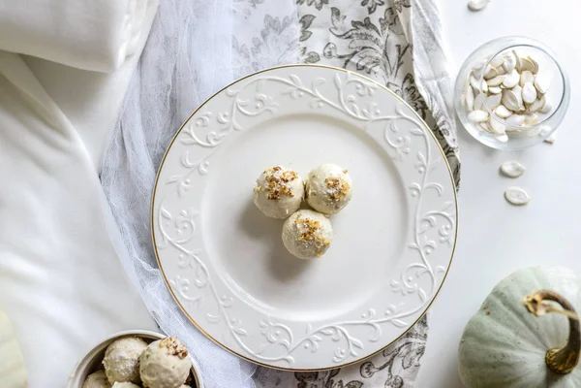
- Which one's nearer, the pumpkin stem or pixel (264, 268)?
- The pumpkin stem
- What depth would a depth sensor at the camera report for the white decorative plate?
- 0.782 m
- How far does the camera sit from the white chocolate candy ball at pixel (279, 192)?
- 0.735 m
